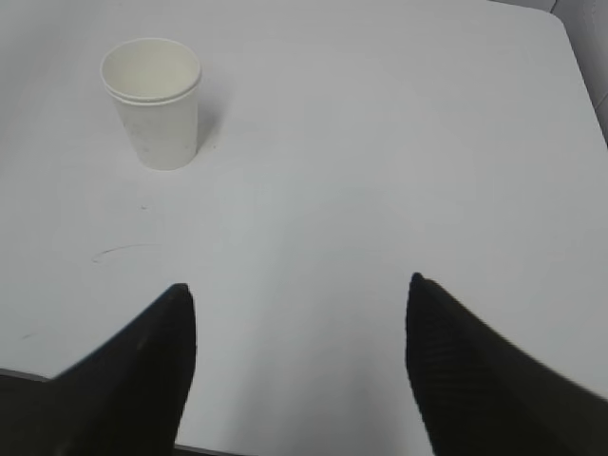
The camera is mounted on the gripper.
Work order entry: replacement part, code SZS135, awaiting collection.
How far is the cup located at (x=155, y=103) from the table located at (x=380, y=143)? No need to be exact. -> 214 mm.
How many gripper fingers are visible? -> Two
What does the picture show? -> A pale, tapered cup-like object stands on a white surface, with two dark gripper fingers in the foreground.
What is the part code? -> SZS135
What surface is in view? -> A white tabletop
